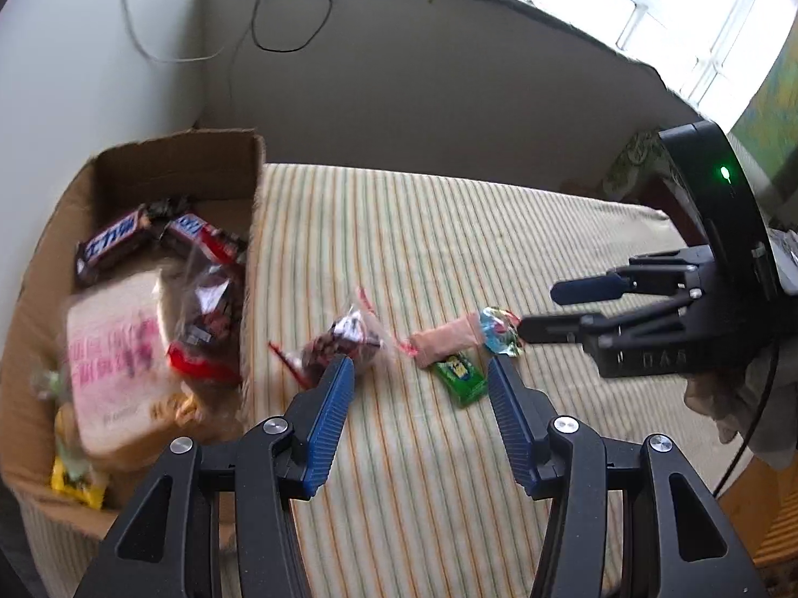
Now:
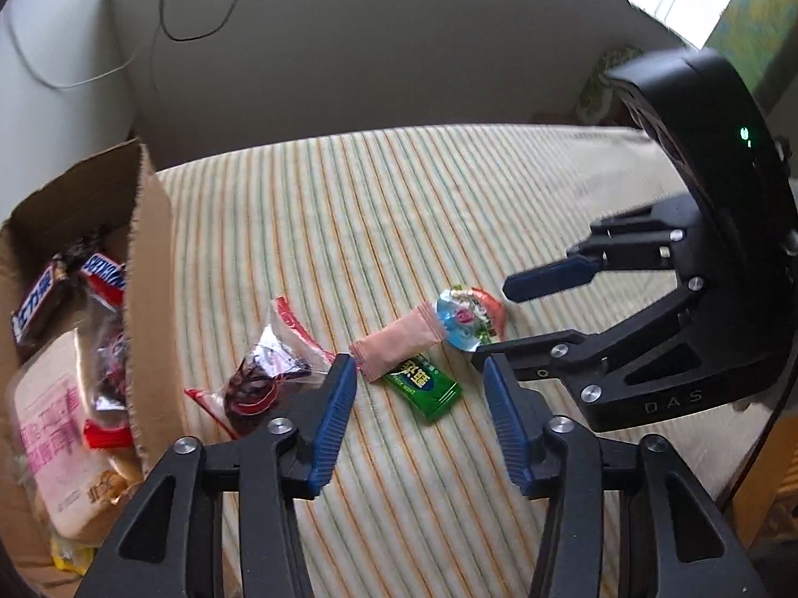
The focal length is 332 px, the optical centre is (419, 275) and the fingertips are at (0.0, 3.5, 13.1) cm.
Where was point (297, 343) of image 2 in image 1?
[371, 324]
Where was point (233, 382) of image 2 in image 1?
[323, 340]
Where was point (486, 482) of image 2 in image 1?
[500, 462]
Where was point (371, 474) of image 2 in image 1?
[411, 439]
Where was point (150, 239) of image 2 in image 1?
[259, 215]
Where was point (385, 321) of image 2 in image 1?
[437, 323]
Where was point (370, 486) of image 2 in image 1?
[408, 449]
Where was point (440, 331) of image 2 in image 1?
[481, 336]
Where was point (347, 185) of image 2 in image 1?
[416, 215]
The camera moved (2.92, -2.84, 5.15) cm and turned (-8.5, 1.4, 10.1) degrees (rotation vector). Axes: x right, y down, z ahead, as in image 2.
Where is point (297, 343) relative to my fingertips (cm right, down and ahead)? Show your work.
In image 1: (371, 324)
Lens distortion: too large to triangulate
Depth by eye ~ 15.3 cm
Right of the camera ~ -6.0 cm
Down from the camera ~ 3.4 cm
Offset = (right, down, depth) - fingertips = (-6.0, 3.4, 15.3) - (0.0, 3.5, 13.1) = (-6.0, -0.1, 2.2) cm
Is that point where the fingertips would close? no
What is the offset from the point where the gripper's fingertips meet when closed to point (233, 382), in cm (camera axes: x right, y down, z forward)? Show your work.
In image 1: (323, 340)
Lens distortion: too large to triangulate
Depth by eye ~ 12.7 cm
Right of the camera ~ -8.4 cm
Down from the camera ~ 4.9 cm
Offset = (right, down, depth) - fingertips = (-8.4, 4.9, 12.7) - (0.0, 3.5, 13.1) = (-8.4, 1.4, -0.4) cm
Is that point where the fingertips would close? no
